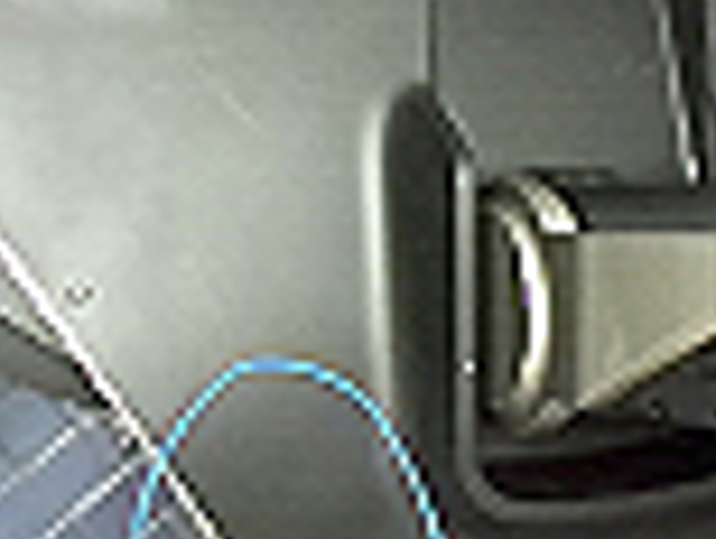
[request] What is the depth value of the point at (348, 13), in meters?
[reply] The camera is 0.448 meters from the point at (348, 13).
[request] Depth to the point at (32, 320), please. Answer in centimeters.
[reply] Somewhere near 41.4 centimeters.
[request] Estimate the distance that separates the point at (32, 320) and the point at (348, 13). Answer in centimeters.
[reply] Looks like 22.2 centimeters.
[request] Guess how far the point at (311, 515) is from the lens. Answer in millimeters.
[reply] Close to 422 millimeters.
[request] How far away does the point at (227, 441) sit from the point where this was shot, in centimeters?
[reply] It's 41.3 centimeters away.
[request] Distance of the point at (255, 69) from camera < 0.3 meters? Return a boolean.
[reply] False
